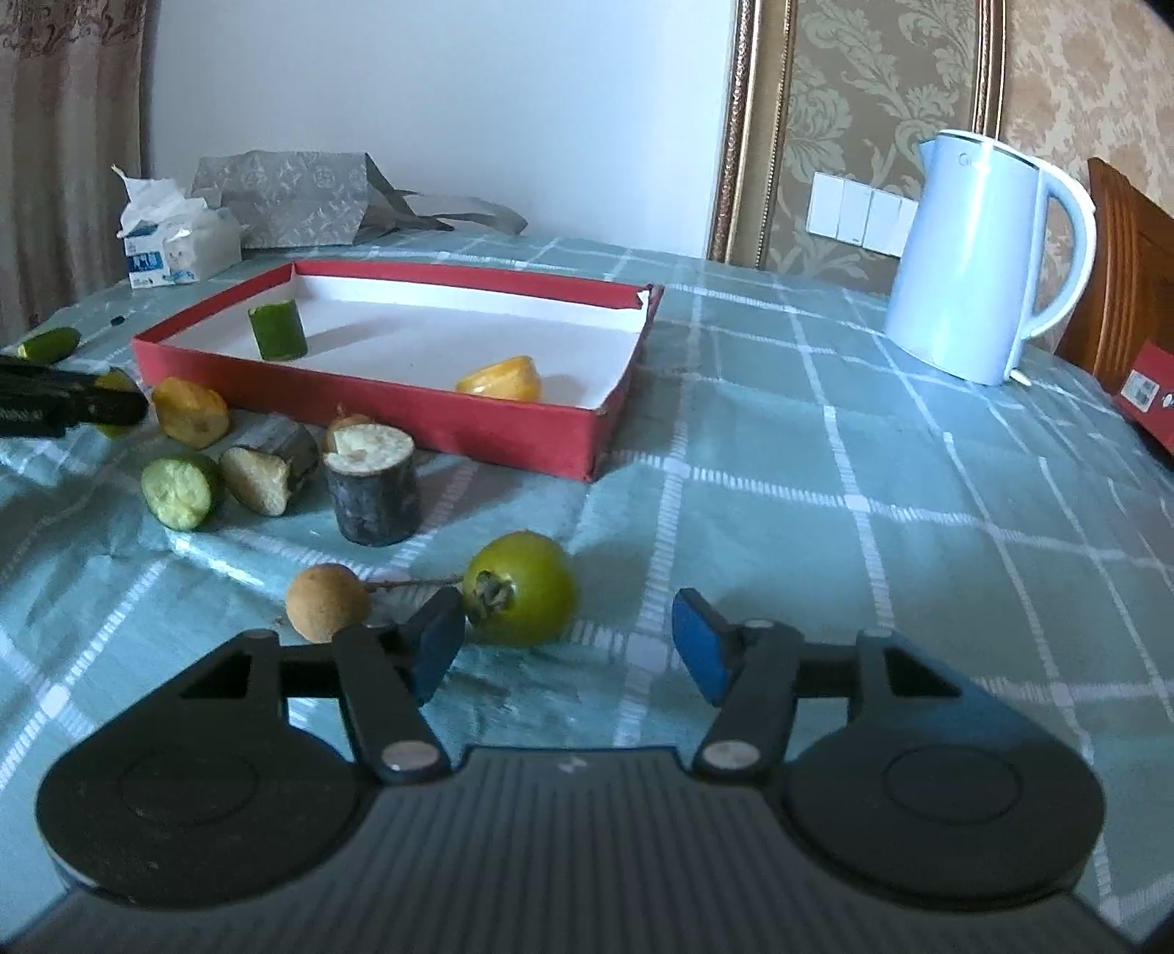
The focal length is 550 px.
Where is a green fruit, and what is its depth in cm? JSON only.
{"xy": [519, 584], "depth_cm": 13.2}
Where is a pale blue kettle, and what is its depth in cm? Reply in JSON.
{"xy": [963, 312], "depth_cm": 39.3}
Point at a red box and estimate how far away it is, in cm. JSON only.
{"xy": [585, 329], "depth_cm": 37.7}
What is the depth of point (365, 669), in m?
0.076
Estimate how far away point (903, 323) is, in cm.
44.8
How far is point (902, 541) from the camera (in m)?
0.215
